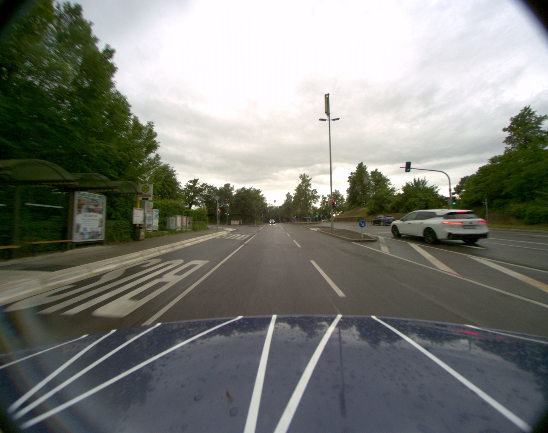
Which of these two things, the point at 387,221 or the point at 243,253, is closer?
the point at 243,253

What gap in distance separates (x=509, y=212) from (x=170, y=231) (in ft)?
98.2

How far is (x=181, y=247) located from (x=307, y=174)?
3962 centimetres

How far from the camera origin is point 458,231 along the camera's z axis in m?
8.29

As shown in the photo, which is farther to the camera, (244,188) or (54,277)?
(244,188)

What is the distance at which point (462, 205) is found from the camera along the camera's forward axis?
2636cm

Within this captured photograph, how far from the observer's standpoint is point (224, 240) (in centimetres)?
1385

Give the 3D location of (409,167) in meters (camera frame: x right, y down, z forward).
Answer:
(13.61, -5.13, 19.51)

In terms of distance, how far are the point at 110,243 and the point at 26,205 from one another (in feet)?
10.2

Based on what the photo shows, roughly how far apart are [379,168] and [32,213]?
7402 centimetres

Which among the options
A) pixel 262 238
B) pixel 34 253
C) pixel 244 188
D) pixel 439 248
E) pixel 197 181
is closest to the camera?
pixel 34 253

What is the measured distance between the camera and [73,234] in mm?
7391

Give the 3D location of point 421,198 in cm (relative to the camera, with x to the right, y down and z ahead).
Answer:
(2211, -301, 2908)

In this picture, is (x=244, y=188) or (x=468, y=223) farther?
(x=244, y=188)

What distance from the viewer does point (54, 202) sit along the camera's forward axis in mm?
7649

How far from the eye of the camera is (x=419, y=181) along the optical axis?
106ft

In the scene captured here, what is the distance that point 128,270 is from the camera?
604 cm

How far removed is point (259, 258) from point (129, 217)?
28.2 ft

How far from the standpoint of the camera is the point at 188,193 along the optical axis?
1771 inches

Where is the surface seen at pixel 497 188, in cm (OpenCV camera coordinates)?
(2245, -300, 1940)

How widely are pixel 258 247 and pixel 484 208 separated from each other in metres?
27.6

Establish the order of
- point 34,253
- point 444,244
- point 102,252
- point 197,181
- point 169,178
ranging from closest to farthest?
1. point 34,253
2. point 102,252
3. point 444,244
4. point 169,178
5. point 197,181

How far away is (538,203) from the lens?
15961 mm
